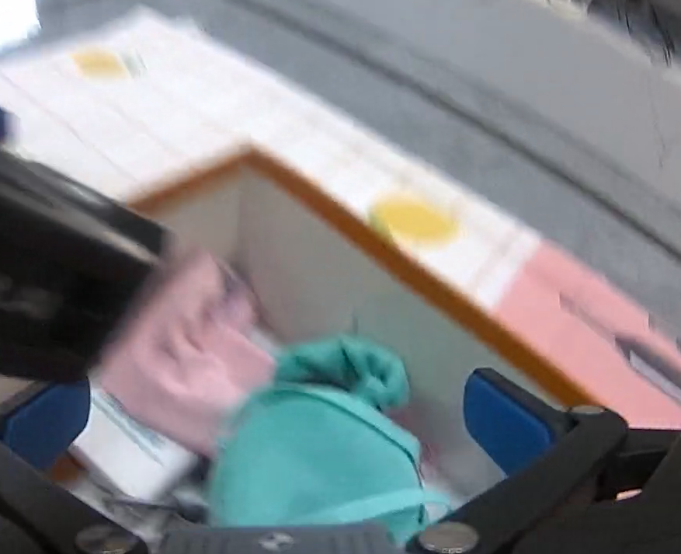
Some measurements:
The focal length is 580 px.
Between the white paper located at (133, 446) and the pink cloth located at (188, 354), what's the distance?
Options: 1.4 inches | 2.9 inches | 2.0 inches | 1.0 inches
2.0 inches

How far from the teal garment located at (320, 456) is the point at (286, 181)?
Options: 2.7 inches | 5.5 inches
5.5 inches

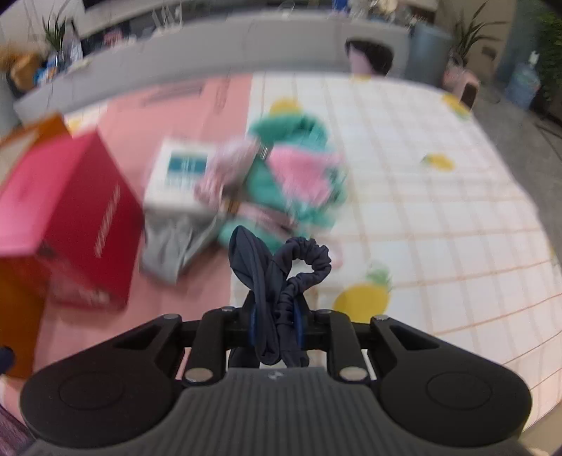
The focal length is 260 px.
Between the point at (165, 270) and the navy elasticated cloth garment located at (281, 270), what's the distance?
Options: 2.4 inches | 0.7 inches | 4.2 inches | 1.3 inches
4.2 inches

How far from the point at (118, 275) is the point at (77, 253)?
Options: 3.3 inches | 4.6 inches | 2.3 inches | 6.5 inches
2.3 inches

